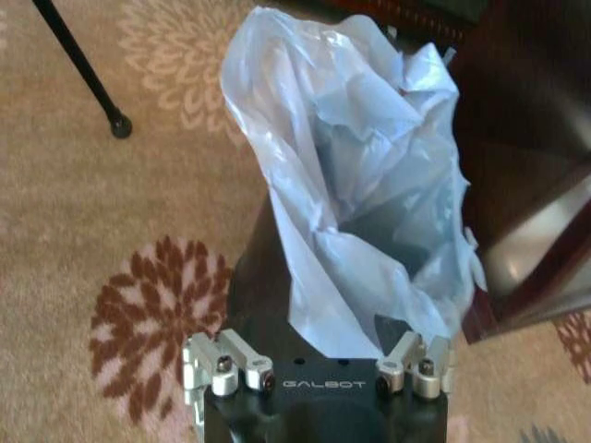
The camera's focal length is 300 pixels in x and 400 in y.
Input: Of the bag @ (361, 184) and the point at (523, 411), which one is farther from the camera?
A: the point at (523, 411) B: the bag @ (361, 184)
Output: A
Input: What's farther from the viewpoint: the point at (352, 122) or the point at (138, 57)?
A: the point at (352, 122) B: the point at (138, 57)
Output: B
Input: camera to the point at (254, 204) distance pls
A: 38 cm B: 58 cm
Output: B
Input: Is it the case that the point at (486, 339) is closer to the camera than the point at (369, 180)?
A: Yes B: No
Output: B
Input: Would the point at (248, 75) be more than 10 cm from the camera in this shot?
A: Yes B: No
Output: A
